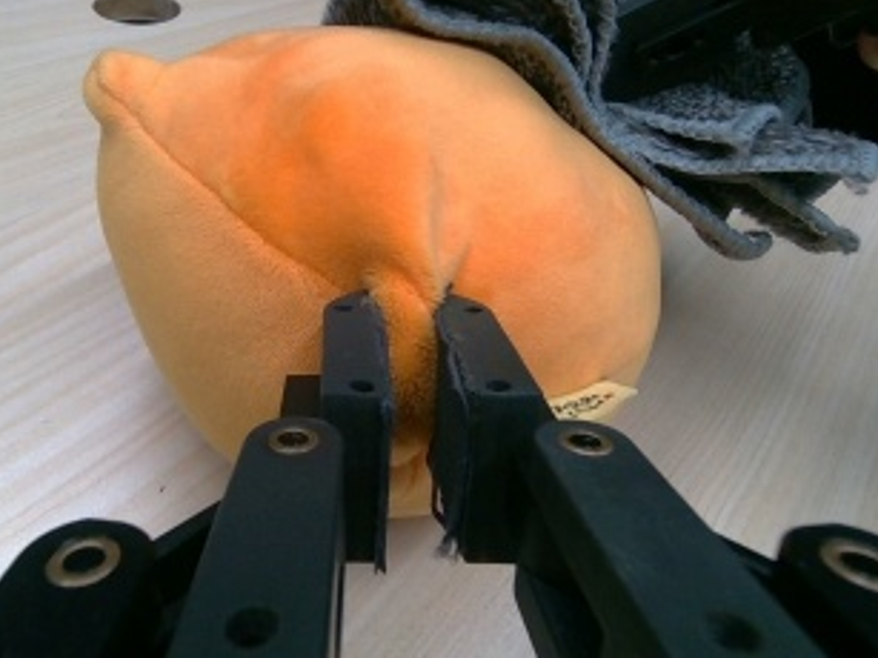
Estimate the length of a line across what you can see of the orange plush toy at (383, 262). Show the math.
Actual size ≈ 8.9 cm
Opposite edges: (354, 30), (415, 513)
Size in pixels = √((415 − 354)² + (513 − 30)²) = 487 px
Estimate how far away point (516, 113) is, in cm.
10.9
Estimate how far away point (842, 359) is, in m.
0.240
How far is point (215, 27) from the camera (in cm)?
36.1
